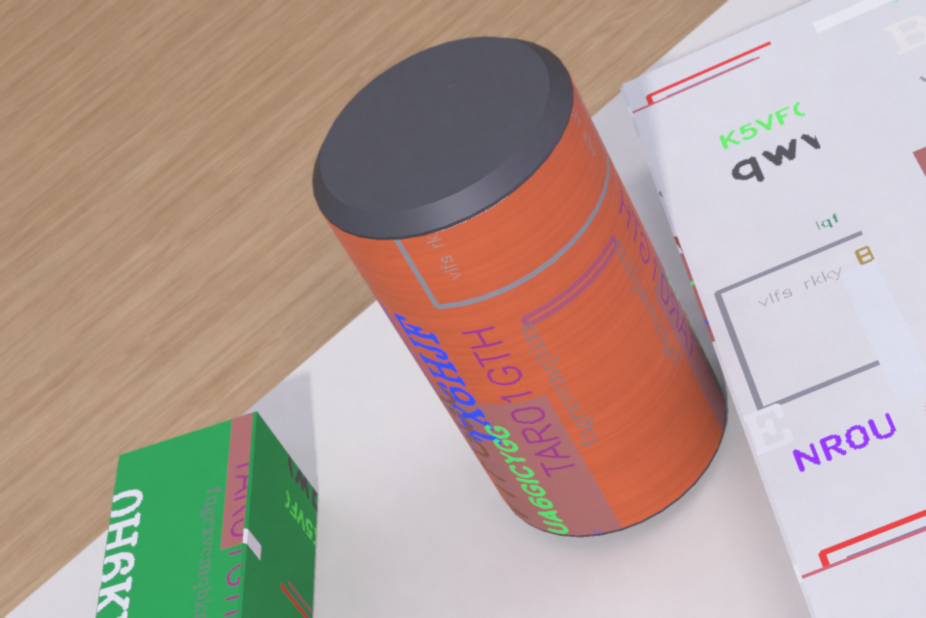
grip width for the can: 0.064 m
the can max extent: 0.133 m
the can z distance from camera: 0.442 m
